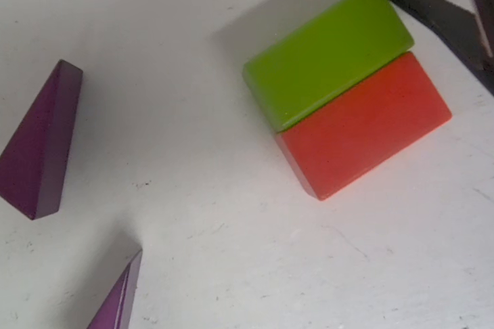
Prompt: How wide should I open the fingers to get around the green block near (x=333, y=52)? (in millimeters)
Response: Somewhere near 29mm.

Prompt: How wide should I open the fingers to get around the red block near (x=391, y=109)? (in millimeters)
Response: Somewhere near 29mm.

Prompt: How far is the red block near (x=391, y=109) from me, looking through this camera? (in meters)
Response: Its depth is about 0.175m.

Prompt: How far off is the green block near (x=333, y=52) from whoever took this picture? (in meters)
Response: Roughly 0.179m.

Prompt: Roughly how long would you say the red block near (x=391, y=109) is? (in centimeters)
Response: Around 6.1cm, longest side.

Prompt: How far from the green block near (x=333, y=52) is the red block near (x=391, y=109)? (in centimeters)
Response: About 3.0cm apart.

